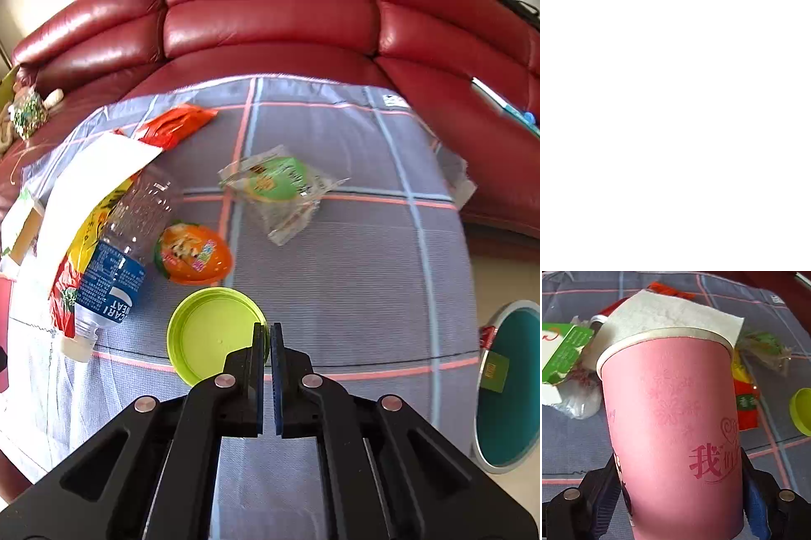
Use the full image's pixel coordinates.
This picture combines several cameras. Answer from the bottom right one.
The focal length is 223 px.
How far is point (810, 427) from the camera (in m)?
0.211
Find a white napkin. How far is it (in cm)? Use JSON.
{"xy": [673, 314], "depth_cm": 23.1}
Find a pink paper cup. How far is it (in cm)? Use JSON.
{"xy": [673, 430], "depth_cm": 8.1}
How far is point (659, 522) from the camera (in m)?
0.079
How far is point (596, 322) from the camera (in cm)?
23.5
